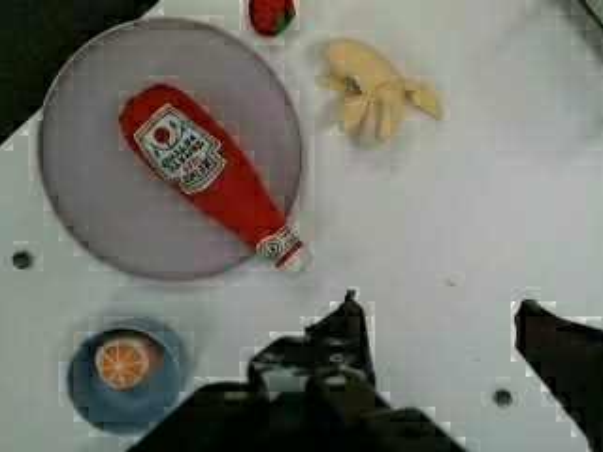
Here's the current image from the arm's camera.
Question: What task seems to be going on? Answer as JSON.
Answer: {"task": "probably sorting or placing toy food items into dishes", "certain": false}

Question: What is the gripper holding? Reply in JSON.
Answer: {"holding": null}

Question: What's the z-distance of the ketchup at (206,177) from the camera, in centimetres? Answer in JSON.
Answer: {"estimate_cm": 48.3}

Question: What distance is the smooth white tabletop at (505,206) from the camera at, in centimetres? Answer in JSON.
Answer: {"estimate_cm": 53.1}

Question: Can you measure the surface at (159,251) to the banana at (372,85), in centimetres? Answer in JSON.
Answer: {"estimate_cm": 24.6}

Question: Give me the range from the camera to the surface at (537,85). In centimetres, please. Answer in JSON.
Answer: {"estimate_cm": 52.2}

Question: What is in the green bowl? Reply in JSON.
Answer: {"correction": "the bowl is blue, not green", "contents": "an orange toy fruit with a slice pattern"}

